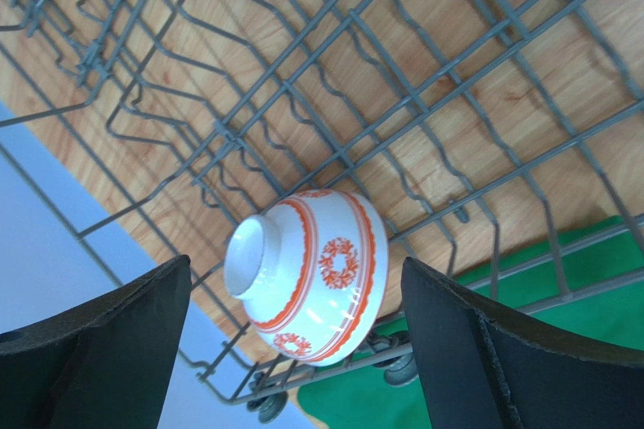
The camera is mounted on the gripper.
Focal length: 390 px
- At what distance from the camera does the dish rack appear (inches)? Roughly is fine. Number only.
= 12
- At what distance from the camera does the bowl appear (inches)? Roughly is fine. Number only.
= 8
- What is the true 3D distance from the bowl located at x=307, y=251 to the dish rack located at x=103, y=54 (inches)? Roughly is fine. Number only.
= 10
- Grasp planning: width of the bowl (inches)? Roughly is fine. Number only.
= 4
